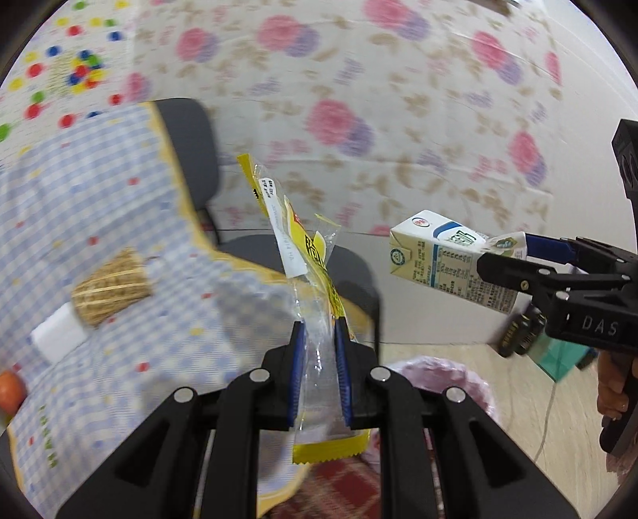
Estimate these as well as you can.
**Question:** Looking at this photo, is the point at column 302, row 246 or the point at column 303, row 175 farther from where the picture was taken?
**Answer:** point at column 303, row 175

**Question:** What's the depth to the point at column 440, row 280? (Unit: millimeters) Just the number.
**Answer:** 171

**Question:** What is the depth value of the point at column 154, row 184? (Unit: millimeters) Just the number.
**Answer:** 367

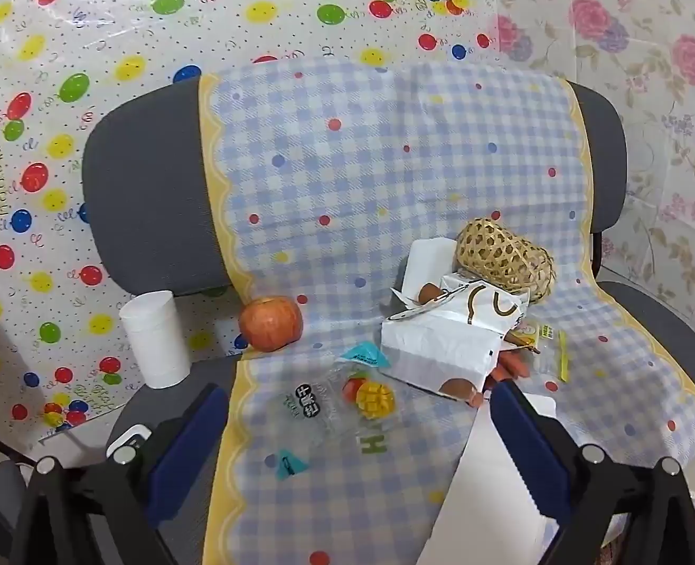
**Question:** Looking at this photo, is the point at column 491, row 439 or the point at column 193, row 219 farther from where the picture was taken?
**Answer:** point at column 193, row 219

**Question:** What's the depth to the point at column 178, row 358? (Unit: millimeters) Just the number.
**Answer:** 356

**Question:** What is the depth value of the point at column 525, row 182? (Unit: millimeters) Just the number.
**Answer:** 412

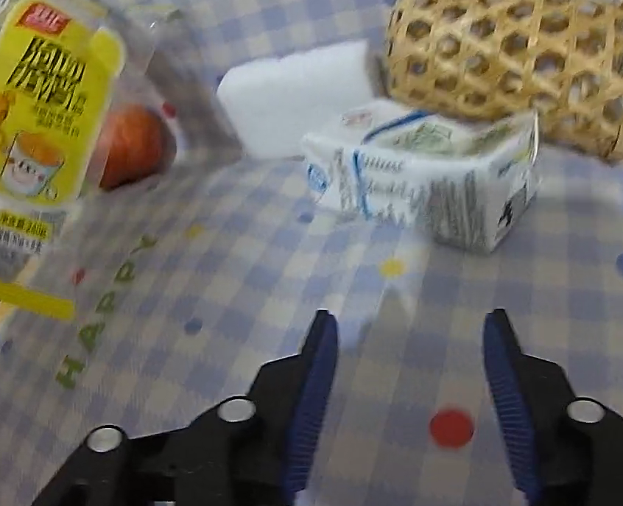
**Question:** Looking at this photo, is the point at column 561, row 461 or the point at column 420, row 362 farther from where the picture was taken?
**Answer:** point at column 420, row 362

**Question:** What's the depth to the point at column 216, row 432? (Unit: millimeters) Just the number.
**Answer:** 74

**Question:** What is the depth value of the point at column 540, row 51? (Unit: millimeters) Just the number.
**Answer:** 171

